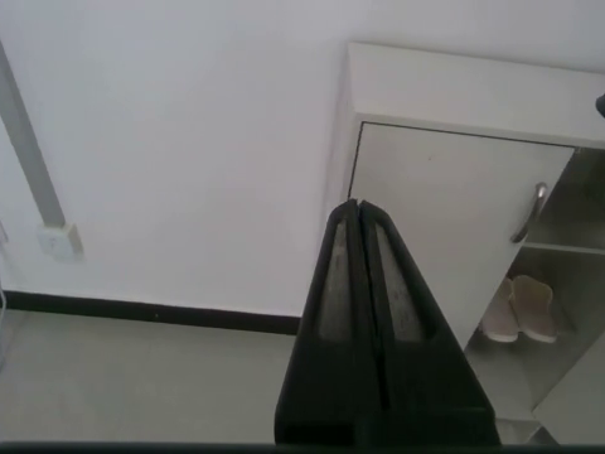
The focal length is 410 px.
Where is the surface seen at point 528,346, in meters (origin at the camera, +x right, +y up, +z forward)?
(0.498, -0.263, 0.879)

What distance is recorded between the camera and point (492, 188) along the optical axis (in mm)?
459

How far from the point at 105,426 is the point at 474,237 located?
84.7 cm

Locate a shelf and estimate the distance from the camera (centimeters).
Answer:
(579,247), 60.6 centimeters

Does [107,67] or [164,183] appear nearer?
[107,67]

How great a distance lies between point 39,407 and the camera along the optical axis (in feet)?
2.997

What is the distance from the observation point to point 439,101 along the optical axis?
1.485 ft

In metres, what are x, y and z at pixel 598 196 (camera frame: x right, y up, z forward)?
(0.533, 0.056, 0.714)

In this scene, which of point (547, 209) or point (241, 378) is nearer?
point (547, 209)

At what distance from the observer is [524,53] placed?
62.6 centimetres

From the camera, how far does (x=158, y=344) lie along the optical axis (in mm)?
1033

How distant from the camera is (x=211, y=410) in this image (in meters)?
0.925

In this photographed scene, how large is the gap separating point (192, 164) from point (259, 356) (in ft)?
1.674

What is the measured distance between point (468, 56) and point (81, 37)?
60.0cm

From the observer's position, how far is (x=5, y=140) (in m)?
0.781

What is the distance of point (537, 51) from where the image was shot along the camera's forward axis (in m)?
0.622

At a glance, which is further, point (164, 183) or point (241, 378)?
point (241, 378)

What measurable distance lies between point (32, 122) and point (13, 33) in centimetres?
15.1
